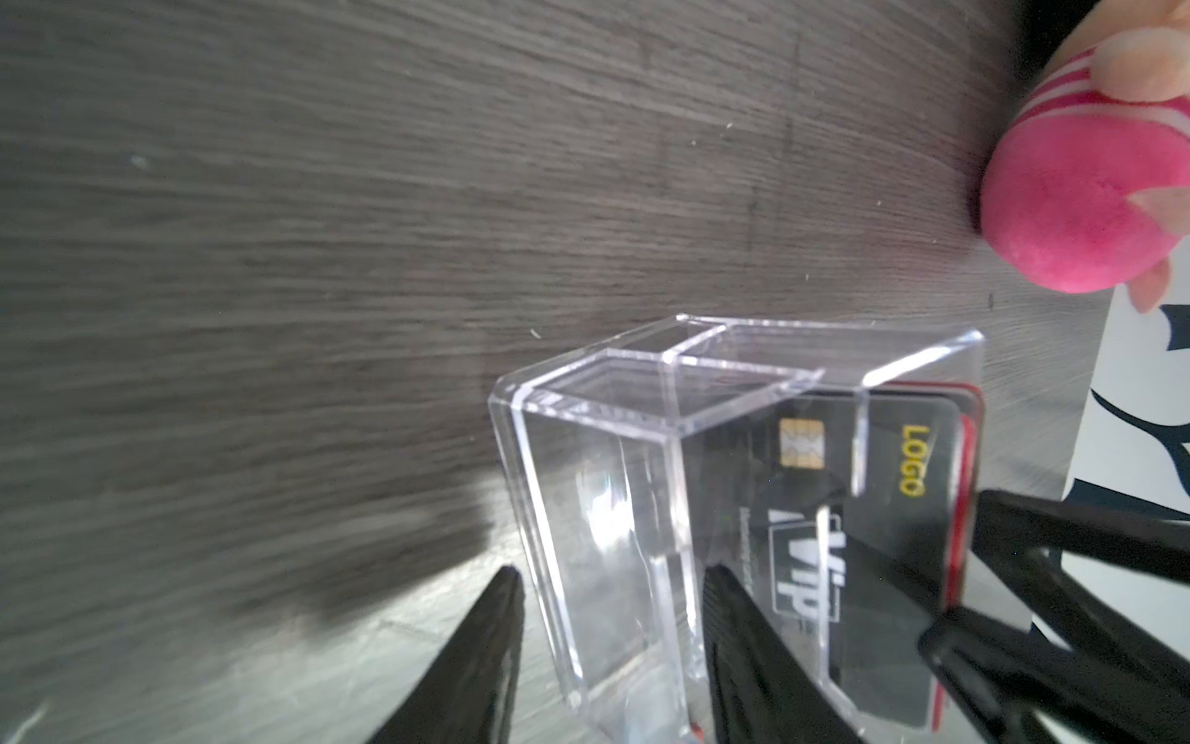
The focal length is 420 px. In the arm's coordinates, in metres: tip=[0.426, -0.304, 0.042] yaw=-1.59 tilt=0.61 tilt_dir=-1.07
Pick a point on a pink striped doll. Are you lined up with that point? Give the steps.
Pink striped doll: pixel (1084, 199)
Going straight down, the gripper lands at: (551, 540)
Offset right in the image ~ 0.216 m
Offset up in the image ~ 0.097 m
Image right, in the arm's axes = (cos(yaw), sin(yaw)) = (cos(-1.59), sin(-1.59)) = (-0.019, -1.000)
Image up, in the arm's axes = (-sin(yaw), cos(yaw)) = (1.000, -0.019)
Move = offset right * image right + offset up * image up = 0.216 * (-0.019, -1.000) + 0.097 * (1.000, -0.019) = (0.093, -0.218) m
Goal = tip + move = (0.426, -0.304) + (0.093, -0.218) = (0.519, -0.522) m
Distance to move = sqrt(0.093**2 + (-0.218)**2) = 0.237 m
Lined up (within 0.02 m)? 0.237 >= 0.02, so no
